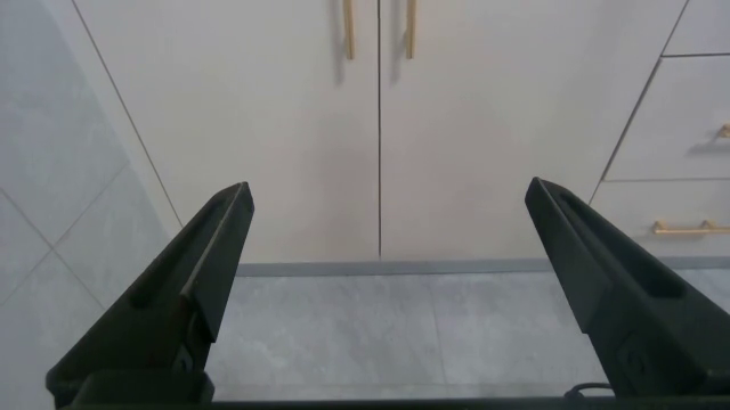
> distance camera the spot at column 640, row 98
approximately 0.575 m
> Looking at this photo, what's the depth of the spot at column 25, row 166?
approximately 0.459 m
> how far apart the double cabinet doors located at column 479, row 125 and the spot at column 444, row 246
approximately 0.300 m
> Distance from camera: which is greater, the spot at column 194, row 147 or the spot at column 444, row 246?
the spot at column 444, row 246
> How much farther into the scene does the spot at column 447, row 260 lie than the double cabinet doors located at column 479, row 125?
approximately 0.240 m
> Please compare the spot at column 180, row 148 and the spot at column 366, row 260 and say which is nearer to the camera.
the spot at column 180, row 148
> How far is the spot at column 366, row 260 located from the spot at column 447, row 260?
approximately 0.184 m
